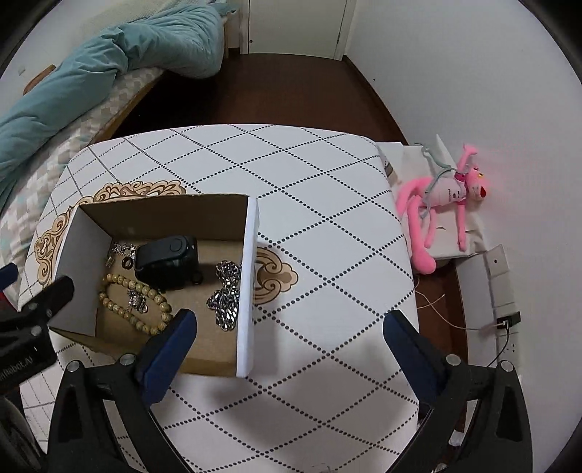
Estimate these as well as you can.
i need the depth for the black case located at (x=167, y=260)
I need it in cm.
14.6 centimeters
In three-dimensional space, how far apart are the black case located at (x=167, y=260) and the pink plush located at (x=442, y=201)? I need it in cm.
69.7 centimeters
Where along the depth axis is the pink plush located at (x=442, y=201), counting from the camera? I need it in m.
0.549 meters
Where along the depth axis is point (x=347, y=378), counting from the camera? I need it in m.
0.171 meters
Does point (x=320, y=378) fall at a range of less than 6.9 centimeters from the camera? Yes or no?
no
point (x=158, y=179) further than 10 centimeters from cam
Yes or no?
yes
